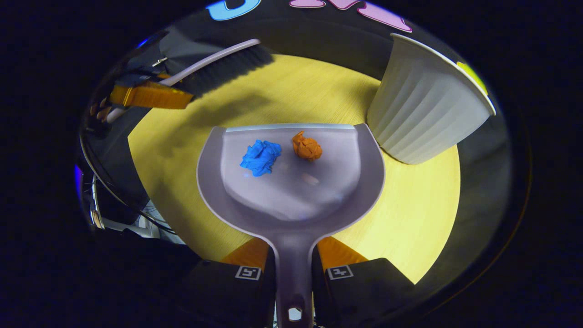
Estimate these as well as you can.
Input: What's the camera depth reading for point (372, 193) (cm)? Round it.
Output: 13 cm.
Input: What's the camera depth reading for point (336, 108) (cm)? Round it.
Output: 27 cm.
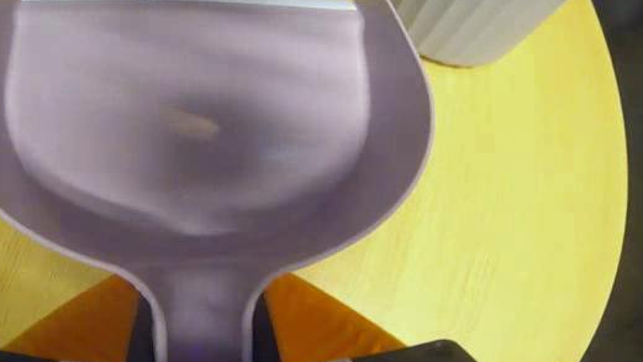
Input: What's the camera depth reading for point (462, 148) (cm)? Round it.
Output: 28 cm.
Input: What's the camera depth reading for point (442, 171) (cm)? Round it.
Output: 27 cm.
